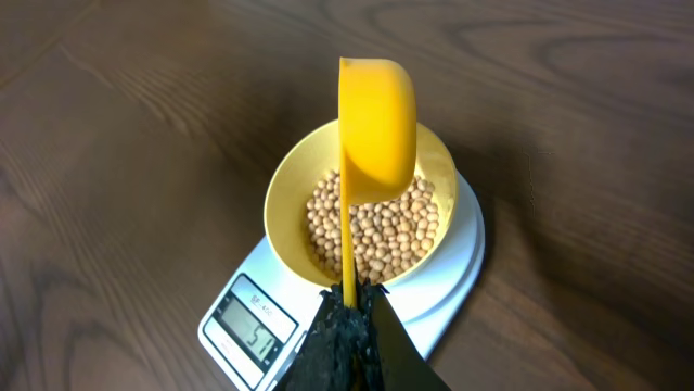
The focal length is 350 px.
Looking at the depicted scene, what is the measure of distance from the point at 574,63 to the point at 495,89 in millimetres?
69

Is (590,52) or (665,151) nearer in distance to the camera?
(665,151)

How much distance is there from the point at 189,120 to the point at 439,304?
0.364 meters

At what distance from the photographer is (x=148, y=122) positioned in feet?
1.489

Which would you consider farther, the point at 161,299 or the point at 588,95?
the point at 161,299

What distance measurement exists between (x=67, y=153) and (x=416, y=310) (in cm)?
51.1

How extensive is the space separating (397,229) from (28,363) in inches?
14.57

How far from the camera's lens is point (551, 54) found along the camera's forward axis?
1.039 ft

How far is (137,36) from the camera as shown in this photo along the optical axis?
581 mm

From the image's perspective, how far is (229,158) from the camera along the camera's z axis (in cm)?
37.8

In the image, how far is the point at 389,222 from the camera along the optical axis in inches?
9.11

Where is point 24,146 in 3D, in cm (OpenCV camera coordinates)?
(-47.7, -7.1, 52.1)

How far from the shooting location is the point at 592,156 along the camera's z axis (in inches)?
10.31

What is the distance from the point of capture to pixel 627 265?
0.729 ft

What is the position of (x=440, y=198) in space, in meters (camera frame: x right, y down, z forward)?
(0.061, 0.003, 0.222)

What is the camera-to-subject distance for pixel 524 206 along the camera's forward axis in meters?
0.259

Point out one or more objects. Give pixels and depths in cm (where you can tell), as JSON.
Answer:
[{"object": "bowl", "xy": [284, 196], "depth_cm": 23.8}, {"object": "beans", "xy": [378, 235], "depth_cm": 22.8}, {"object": "yellow scoop", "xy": [377, 120]}]

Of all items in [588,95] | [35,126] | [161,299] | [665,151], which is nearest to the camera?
[665,151]
